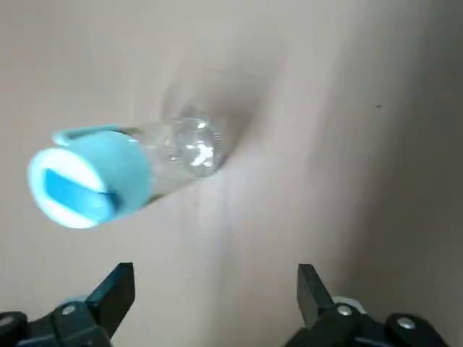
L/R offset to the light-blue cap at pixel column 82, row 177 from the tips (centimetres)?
Left 8.6 cm.

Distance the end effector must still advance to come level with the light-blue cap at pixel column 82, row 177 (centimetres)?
2.3 cm.

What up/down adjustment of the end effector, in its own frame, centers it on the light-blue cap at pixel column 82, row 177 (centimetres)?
Up 4.8 cm.

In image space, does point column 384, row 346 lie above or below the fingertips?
Below.

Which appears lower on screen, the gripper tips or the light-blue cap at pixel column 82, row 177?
The gripper tips.

